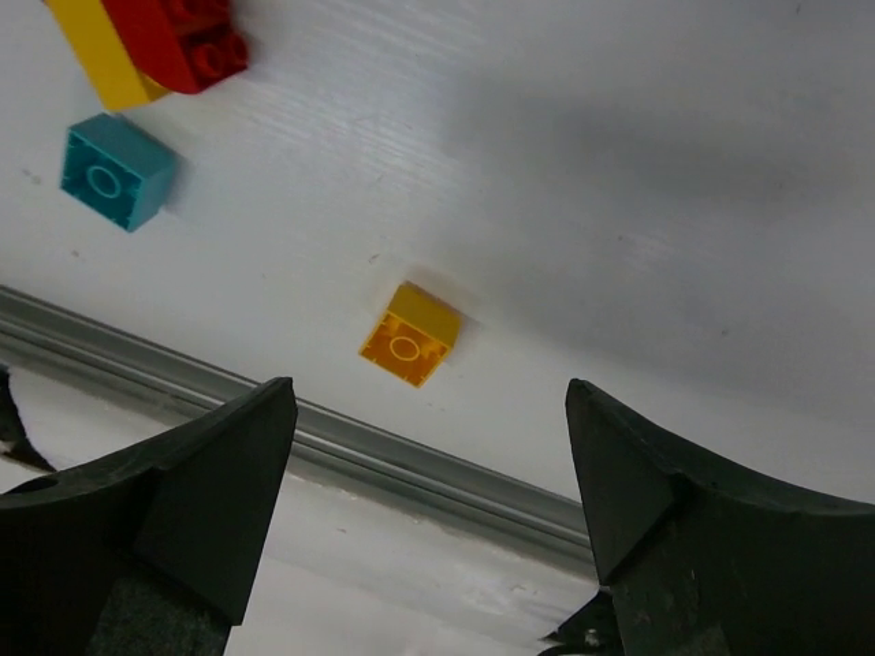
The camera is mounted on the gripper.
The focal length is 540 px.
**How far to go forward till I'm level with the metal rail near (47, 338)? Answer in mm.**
116 millimeters

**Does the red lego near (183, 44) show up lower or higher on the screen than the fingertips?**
Higher

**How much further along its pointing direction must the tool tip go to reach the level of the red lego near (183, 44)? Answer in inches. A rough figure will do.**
3 inches

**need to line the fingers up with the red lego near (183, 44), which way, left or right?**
Left

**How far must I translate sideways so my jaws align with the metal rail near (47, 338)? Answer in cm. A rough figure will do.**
24 centimeters to the left

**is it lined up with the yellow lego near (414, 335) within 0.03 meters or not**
No

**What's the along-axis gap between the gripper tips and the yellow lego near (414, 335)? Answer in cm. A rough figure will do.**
6 centimeters

